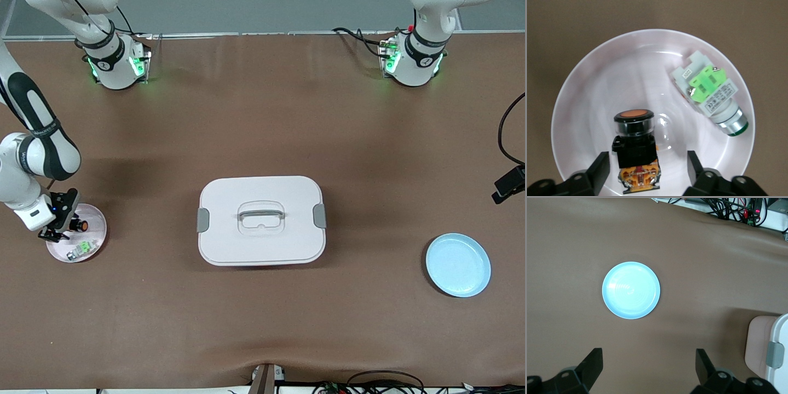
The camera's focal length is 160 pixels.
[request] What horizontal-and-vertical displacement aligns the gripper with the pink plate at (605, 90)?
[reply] 4.0 cm to the left; 6.9 cm up
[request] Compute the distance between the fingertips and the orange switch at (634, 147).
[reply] 4.2 cm
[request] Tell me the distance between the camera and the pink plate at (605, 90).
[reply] 15.0 cm
